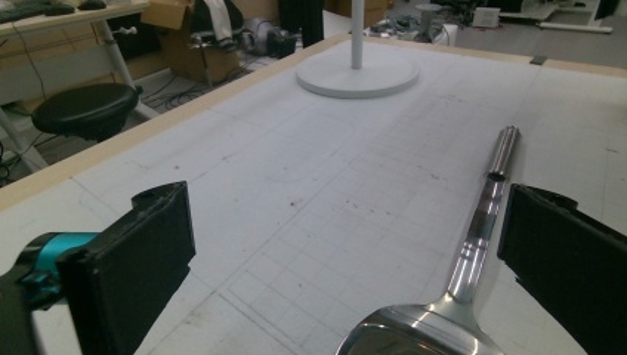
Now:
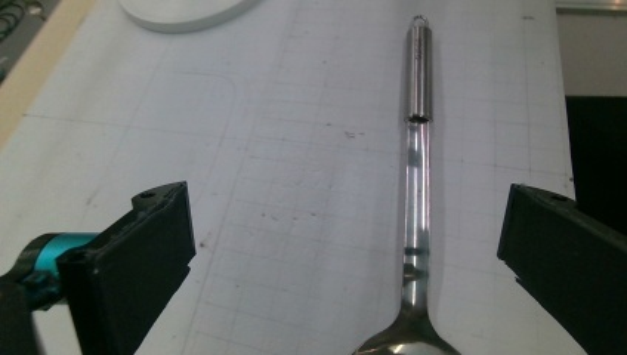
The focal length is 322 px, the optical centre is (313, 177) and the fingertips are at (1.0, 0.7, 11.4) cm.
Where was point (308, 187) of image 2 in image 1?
[390, 196]
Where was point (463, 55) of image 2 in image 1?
[547, 155]
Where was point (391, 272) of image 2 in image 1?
[444, 269]
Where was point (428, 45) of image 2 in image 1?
[517, 141]
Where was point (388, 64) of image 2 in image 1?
[479, 144]
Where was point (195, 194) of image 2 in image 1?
[300, 176]
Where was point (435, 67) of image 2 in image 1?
[519, 156]
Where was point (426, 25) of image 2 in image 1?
[518, 131]
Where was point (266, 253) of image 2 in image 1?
[340, 224]
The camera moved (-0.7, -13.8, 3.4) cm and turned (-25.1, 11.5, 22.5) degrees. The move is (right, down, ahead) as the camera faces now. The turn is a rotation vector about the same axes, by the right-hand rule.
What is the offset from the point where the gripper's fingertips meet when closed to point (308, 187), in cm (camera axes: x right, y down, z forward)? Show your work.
Match in image 1: (390, 196)
Lens distortion: small
Corrected for the turn = (390, 196) rotated by (25.1, -11.5, -22.5) degrees = (301, 33)
Shift in y = 33 - 187 = -154 px
Pixels from centre = 33 - 177 = -144 px
Depth = (focal length * move down - pixels from centre * move ahead) / shift = (322 * (-13.8) - (-144) * 3.4) / (-154) = (-4443.6 - (-489.6)) / (-154) = -3954 / (-154) = 25.7 cm
Right of the camera = (x - centre x) * depth / focal length = (308 - 313) * 25.7 / 322 = -0.4 cm
Down from the camera = (y - centre y) * depth / focal length = (187 - 177) * 25.7 / 322 = 0.8 cm
Offset = (right, down, depth) - fingertips = (-0.4, 0.8, 25.7) - (1.0, 0.7, 11.4) = (-1.4, 0.1, 14.3) cm
Between the fingers? no
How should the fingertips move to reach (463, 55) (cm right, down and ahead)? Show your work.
Match in image 1: (547, 155)
Lens distortion: small
Corrected for the turn = (547, 155) rotated by (25.1, -11.5, -22.5) degrees = (439, -74)
Shift in y = -74 - 55 = -129 px
Pixels from centre = -74 - 177 = -251 px
Depth = (focal length * move down - pixels from centre * move ahead) / shift = (322 * (-13.8) - (-251) * 3.4) / (-129) = (-4443.6 - (-853.4)) / (-129) = -3590.2 / (-129) = 27.8 cm
Right of the camera = (x - centre x) * depth / focal length = (463 - 313) * 27.8 / 322 = 13.0 cm
Down from the camera = (y - centre y) * depth / focal length = (55 - 177) * 27.8 / 322 = -10.5 cm
Offset = (right, down, depth) - fingertips = (13.0, -10.5, 27.8) - (1.0, 0.7, 11.4) = (12.0, -11.2, 16.4) cm
Between the fingers? no
